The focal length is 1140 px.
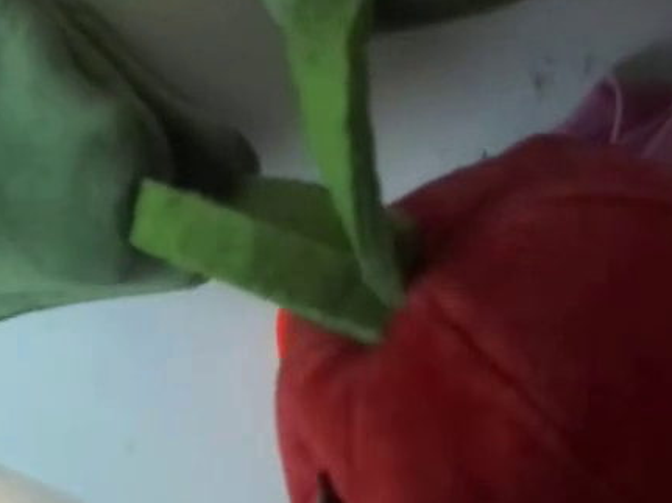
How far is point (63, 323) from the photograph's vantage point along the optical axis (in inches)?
9.48

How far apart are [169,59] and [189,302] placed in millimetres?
50

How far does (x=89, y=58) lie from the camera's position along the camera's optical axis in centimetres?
17.2

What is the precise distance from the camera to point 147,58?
0.720 feet

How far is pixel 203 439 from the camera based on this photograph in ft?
0.819

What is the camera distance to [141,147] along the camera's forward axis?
16.0 cm

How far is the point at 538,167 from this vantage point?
146mm

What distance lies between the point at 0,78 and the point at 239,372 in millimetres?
91

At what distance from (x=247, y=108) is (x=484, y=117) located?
45 mm

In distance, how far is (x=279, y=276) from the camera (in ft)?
0.461

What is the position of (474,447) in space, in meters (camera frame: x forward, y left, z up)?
(0.124, -0.015, -0.022)

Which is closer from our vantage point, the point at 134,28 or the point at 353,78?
the point at 353,78

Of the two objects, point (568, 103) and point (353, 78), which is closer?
point (353, 78)

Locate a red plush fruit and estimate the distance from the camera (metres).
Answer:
(543, 386), 0.123 metres

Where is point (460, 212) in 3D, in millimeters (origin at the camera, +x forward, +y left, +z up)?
(143, -15, 5)

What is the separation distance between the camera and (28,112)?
167 millimetres
